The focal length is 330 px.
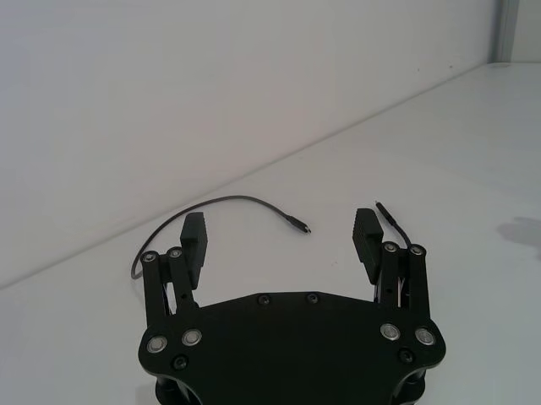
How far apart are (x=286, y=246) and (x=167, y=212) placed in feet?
0.688

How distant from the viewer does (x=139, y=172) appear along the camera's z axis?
445 mm

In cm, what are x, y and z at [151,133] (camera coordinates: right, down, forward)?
(-15.3, -9.1, 43.1)

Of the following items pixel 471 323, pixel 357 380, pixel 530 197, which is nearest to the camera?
pixel 357 380

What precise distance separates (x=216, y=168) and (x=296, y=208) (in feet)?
0.470

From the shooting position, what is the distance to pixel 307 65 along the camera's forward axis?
1.706 ft

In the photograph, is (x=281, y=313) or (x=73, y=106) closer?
(x=281, y=313)

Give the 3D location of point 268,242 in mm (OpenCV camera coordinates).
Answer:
(-2, 46, 398)

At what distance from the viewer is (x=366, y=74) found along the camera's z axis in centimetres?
59.7

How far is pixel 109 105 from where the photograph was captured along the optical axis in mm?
390

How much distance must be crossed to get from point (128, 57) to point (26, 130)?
136 mm

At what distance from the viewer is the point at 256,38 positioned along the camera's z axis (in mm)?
455

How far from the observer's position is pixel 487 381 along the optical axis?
222 mm

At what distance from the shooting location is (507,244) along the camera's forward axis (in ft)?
1.039

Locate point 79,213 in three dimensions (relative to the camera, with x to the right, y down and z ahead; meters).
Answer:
(-0.247, 0.013, 0.428)

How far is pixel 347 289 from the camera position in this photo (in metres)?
0.317

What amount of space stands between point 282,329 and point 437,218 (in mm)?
326

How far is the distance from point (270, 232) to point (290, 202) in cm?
6.8

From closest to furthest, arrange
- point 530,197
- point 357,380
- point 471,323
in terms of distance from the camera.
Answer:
point 357,380
point 471,323
point 530,197

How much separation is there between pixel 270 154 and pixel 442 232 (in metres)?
0.294

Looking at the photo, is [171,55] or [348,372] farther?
[171,55]

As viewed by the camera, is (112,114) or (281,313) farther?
(112,114)

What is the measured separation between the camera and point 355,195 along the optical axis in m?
0.442
